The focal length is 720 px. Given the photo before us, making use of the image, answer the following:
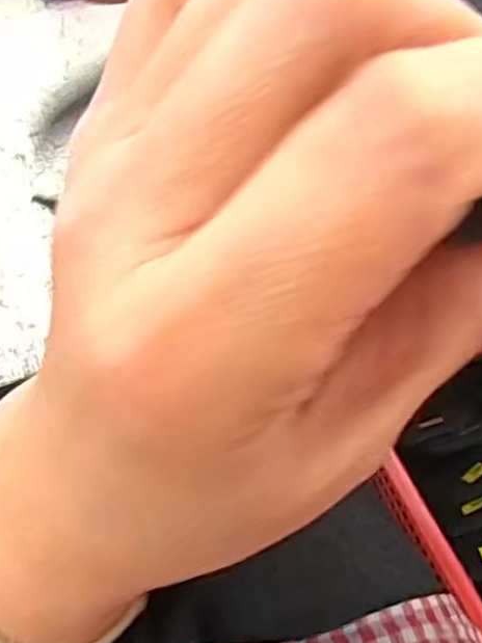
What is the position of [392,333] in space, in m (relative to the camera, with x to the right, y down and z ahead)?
(0.024, 0.001, 0.117)

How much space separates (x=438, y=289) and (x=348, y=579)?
1.533 ft

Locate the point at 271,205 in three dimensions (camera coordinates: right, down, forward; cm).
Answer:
(0.4, -1.5, 8.7)

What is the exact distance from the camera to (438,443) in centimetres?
82.3

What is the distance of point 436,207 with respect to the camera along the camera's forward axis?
0.083 metres

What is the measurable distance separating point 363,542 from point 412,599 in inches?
1.94

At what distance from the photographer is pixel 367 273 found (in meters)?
0.086

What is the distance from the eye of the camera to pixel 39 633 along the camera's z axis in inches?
6.61

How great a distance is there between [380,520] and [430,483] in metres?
0.253

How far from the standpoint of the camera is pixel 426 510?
0.715 metres

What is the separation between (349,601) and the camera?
1.741 ft

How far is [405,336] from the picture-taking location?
0.117 m

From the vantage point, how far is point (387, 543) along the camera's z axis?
56.9 cm

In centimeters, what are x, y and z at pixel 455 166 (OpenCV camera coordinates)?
(2.5, -1.8, 8.1)

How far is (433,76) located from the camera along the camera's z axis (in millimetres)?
80
